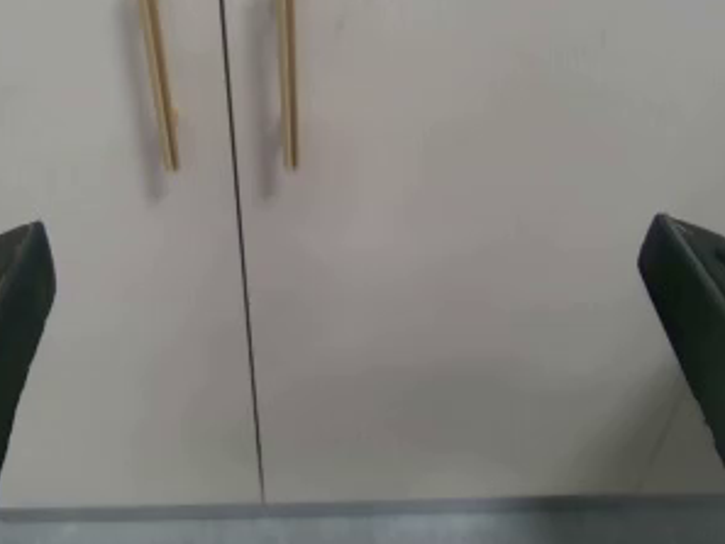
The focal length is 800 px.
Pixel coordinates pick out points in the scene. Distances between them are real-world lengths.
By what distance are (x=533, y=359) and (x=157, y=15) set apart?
466 mm

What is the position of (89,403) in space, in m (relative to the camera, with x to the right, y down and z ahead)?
(-0.258, 0.124, 0.729)

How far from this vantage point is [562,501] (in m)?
1.019

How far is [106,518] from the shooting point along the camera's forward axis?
962mm

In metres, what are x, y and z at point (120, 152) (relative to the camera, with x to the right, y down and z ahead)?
(-0.172, -0.085, 0.553)

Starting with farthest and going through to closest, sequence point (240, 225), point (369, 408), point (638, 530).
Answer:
point (638, 530), point (369, 408), point (240, 225)

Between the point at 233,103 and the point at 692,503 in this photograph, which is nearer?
the point at 233,103

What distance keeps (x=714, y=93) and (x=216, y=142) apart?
13.80 inches

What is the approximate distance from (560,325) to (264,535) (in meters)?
0.474

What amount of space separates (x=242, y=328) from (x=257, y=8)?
0.945 feet

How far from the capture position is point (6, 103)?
20.29 inches

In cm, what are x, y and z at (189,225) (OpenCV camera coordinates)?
(-13.4, -3.6, 60.5)

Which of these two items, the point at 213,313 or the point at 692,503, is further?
the point at 692,503

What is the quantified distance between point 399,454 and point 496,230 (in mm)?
303

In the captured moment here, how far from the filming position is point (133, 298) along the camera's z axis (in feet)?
2.126

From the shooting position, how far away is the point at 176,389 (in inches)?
28.76

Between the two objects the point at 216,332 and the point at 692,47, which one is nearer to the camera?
the point at 692,47

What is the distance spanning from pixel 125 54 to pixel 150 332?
0.856ft

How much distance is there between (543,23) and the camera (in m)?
0.526

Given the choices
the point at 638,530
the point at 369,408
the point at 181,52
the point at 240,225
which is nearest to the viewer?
the point at 181,52

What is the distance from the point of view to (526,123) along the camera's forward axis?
1.892 feet

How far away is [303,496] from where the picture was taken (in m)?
0.874

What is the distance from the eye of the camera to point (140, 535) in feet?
3.152
